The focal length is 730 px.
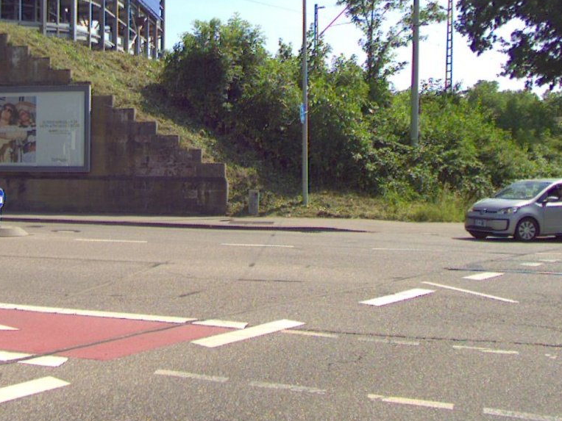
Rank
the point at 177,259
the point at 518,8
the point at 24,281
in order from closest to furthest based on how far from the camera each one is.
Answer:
1. the point at 24,281
2. the point at 177,259
3. the point at 518,8

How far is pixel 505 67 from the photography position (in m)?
51.7

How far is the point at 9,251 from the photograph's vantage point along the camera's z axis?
12198mm

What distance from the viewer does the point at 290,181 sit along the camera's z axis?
2584cm

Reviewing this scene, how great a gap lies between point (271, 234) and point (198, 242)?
3.36m

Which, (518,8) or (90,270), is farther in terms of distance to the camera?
(518,8)

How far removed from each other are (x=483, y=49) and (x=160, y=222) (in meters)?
32.3

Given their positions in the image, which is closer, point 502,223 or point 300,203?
point 502,223

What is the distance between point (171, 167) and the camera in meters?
23.5

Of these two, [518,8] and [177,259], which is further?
[518,8]

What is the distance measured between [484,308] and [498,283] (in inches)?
75.9

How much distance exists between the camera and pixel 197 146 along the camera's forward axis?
2345cm

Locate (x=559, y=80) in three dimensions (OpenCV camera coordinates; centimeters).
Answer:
(1563, -740, 4733)

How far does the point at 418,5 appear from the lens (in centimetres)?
2806

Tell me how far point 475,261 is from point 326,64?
57.9 feet

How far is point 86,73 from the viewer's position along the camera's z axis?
24.6 m

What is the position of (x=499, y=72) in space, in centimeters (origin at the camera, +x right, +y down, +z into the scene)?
(1358, -864, 5144)

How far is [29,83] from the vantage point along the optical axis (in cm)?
2361

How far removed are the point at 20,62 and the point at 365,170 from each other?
1237 cm

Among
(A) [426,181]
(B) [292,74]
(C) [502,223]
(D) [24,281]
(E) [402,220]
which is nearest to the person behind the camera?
(D) [24,281]

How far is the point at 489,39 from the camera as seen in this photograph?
46.7m

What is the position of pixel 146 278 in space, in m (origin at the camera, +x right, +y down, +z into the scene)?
(-1.79, 0.90, 9.77)

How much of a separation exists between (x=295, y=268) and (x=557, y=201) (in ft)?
31.3
